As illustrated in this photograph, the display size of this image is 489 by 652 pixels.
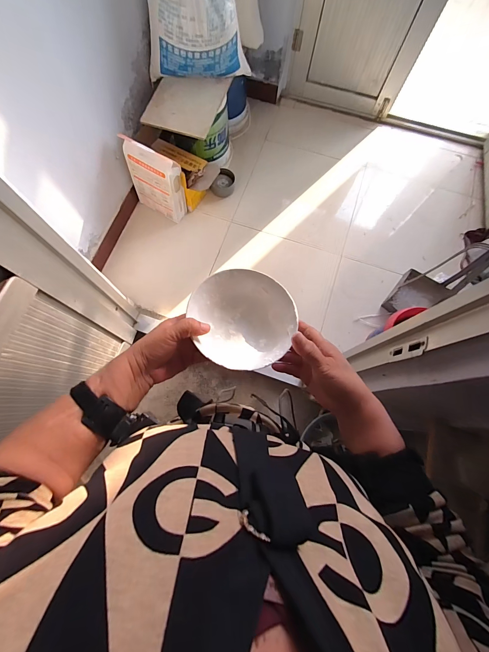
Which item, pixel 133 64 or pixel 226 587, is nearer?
pixel 226 587

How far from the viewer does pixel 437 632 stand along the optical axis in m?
0.174

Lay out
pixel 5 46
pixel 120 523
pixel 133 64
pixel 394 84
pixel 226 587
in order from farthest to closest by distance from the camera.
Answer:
pixel 394 84, pixel 133 64, pixel 5 46, pixel 120 523, pixel 226 587

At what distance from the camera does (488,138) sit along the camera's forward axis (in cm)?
159.2

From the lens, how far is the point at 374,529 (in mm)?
232

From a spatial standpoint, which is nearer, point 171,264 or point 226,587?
point 226,587

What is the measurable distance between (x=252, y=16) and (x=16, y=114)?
3.699ft

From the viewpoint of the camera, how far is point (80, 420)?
0.314 metres

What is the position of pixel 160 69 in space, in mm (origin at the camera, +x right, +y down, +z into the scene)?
(-385, -1172, 1261)

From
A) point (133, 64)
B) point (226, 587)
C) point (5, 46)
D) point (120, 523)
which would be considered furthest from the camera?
point (133, 64)

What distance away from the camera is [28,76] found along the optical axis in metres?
0.843

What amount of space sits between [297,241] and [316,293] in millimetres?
302

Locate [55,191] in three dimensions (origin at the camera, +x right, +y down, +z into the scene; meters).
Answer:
(-0.727, -0.520, 1.066)

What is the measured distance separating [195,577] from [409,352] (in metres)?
0.464

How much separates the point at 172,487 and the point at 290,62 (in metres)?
2.142

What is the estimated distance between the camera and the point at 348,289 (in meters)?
1.452

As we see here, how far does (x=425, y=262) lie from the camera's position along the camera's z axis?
1517mm

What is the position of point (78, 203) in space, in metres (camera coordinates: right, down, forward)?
(-0.716, -0.529, 1.200)

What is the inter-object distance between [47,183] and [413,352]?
4.169 feet

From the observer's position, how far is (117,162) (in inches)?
51.71

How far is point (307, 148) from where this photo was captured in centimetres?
174.3

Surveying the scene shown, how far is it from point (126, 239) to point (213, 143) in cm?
67.8

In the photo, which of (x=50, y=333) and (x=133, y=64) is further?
(x=133, y=64)
